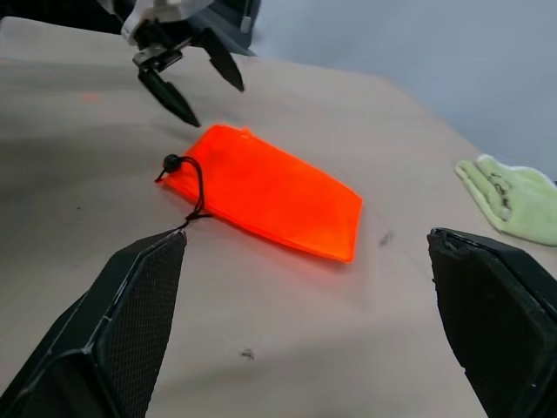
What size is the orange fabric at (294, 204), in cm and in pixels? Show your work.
True size ≈ 19.0 cm
Opposite edges: (188, 150), (356, 235)
Apparent size = √((356 - 188)² + (235 - 150)²) = 188 px
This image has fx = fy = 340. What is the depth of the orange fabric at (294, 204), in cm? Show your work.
Distance = focal length × true size / apparent size = 340 × 19.0 / 188 = 34.4 cm
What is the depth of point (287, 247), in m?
0.320
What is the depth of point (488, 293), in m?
0.071
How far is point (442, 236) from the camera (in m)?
0.093
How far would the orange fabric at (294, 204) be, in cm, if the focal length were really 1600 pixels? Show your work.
Distance = focal length × true size / apparent size = 1600 × 19.0 / 188 = 161.7 cm
